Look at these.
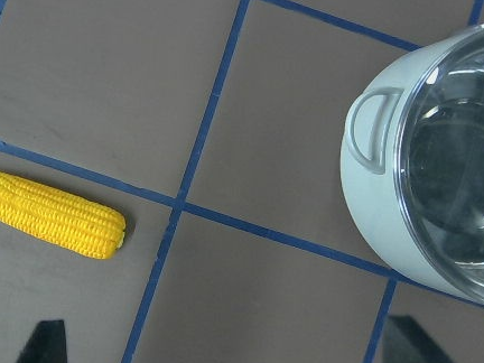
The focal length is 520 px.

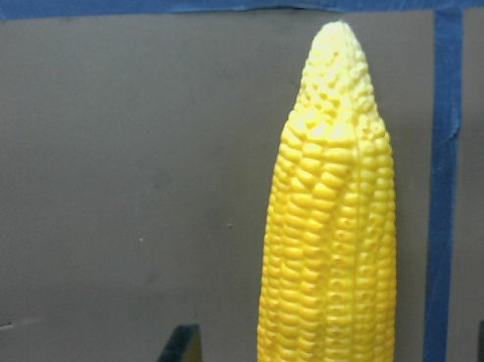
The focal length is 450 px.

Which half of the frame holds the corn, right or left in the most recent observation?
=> right
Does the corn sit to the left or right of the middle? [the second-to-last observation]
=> left
